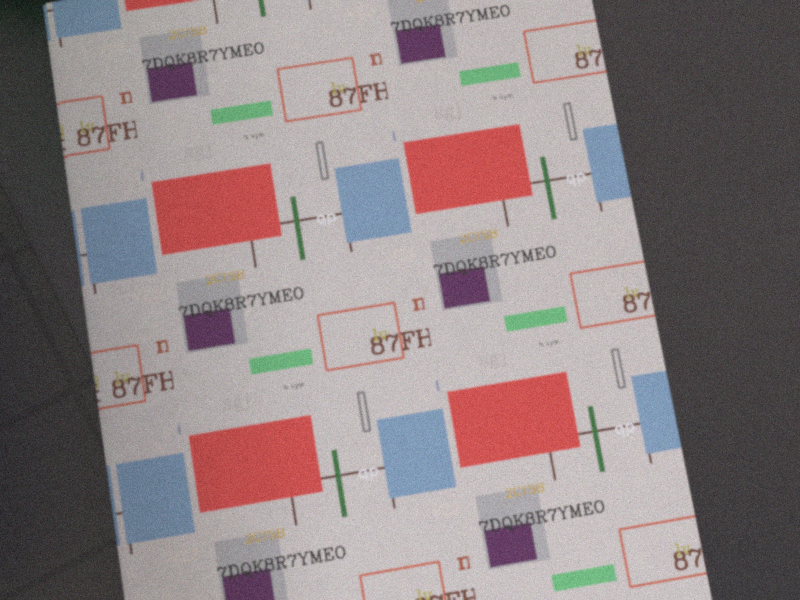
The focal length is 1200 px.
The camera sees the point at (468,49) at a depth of 33 cm.
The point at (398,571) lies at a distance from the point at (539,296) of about 8 cm.
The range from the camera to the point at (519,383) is 31 cm.
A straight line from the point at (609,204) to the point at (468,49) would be 6 cm long.
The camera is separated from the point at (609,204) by 32 cm.
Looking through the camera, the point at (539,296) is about 32 cm away.
